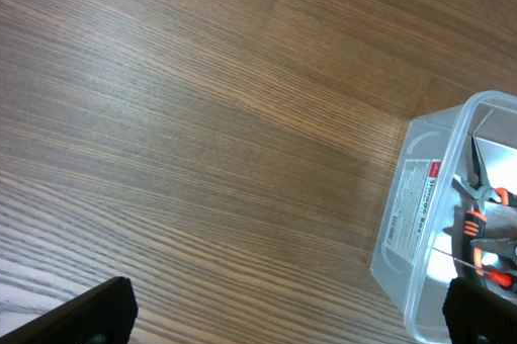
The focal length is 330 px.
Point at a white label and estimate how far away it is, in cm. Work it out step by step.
Location: (417, 182)
Endpoints: (398, 254), (423, 159)
Size in the image = √((423 − 398)² + (254 − 159)²) = 98 px
Real size ≈ 7.9 cm
Distance from the camera = focal length × real size / size in the image = 330 × 7.9 / 98 = 26.6 cm
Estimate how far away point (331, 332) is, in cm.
32.7
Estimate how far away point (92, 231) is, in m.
0.283
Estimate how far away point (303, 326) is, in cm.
32.2
